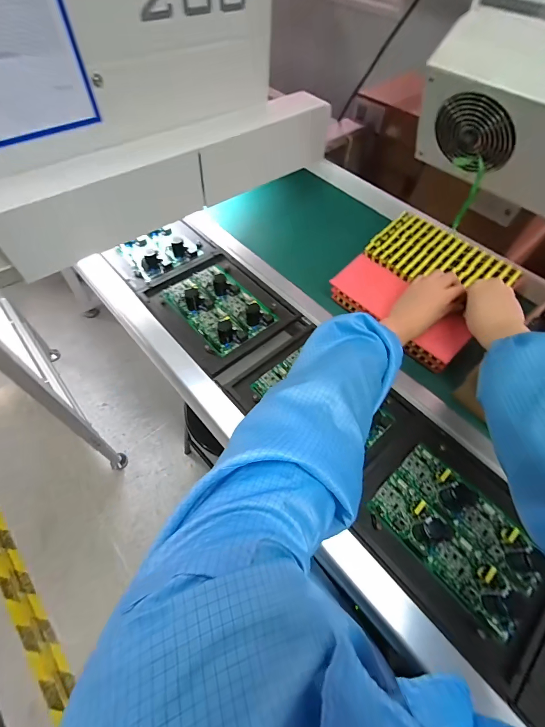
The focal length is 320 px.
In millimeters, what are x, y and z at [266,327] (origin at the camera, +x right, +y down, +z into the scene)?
(-11, -74, 664)

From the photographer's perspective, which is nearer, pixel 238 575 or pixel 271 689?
pixel 271 689

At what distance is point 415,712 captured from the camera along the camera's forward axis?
6.97 inches

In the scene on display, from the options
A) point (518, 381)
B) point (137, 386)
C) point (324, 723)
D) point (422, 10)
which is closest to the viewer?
point (324, 723)

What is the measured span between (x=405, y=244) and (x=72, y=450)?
124.7 centimetres

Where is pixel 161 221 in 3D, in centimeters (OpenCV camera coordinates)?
(-22.7, -28.9, 66.1)

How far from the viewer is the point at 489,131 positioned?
0.431 meters

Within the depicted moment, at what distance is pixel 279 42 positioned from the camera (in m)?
1.536

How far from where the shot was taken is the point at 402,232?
0.657 meters

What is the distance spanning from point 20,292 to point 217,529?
1607 millimetres

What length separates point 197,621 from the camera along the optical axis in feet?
0.554

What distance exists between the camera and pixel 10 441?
1.231 m

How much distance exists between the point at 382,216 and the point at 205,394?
1.979 ft

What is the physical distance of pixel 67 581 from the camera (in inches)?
39.49

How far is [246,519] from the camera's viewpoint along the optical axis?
0.707 ft

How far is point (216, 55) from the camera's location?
1.913 ft

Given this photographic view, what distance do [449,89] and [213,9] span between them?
0.411m

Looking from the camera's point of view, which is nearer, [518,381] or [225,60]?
[518,381]

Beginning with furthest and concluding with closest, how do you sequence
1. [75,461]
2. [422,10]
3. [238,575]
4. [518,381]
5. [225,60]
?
[75,461] → [422,10] → [225,60] → [518,381] → [238,575]

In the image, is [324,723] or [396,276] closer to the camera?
[324,723]

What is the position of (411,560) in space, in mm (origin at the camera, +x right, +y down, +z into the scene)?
(192, 272, 446)

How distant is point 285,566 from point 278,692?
57mm

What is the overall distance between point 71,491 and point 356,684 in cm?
122.4
